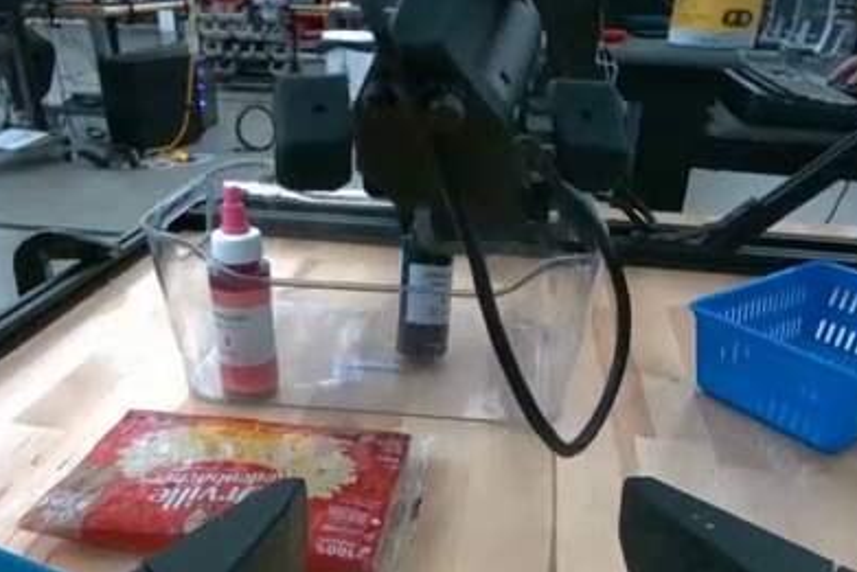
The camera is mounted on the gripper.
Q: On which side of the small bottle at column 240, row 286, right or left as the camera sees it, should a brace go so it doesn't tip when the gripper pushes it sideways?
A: Left
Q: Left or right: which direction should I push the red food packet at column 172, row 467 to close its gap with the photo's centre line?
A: Right
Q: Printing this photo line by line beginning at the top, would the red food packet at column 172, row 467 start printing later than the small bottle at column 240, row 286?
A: Yes
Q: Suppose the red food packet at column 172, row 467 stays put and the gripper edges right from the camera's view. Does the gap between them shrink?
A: No
